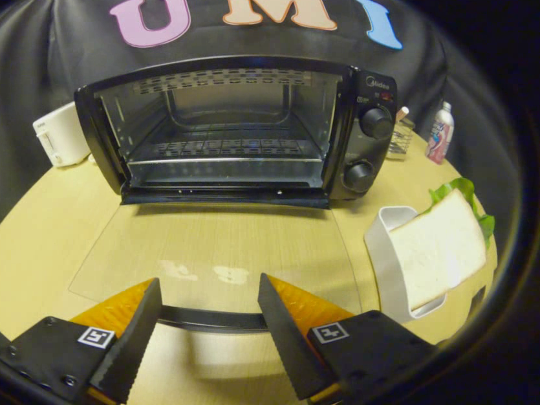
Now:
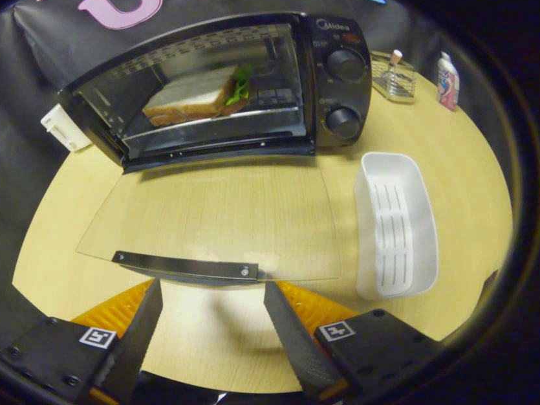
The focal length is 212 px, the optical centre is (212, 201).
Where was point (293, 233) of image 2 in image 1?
[309, 282]
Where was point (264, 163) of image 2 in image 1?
[273, 212]
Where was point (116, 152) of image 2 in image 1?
[117, 176]
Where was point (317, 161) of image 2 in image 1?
[327, 213]
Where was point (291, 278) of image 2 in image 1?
hidden
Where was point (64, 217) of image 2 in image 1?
[34, 237]
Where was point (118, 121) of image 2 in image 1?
[127, 141]
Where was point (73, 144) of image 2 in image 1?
[59, 158]
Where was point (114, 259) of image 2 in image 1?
hidden
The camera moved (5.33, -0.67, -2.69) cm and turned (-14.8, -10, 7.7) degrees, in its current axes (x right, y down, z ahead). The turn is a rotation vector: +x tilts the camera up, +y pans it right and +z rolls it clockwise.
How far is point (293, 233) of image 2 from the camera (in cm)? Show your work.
Same point in image 1: (309, 282)
Lens distortion: too large to triangulate
Depth by eye ~ 20.3 cm
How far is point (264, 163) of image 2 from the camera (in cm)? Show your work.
Same point in image 1: (273, 212)
Lens distortion: too large to triangulate
Depth by eye ~ 26.5 cm
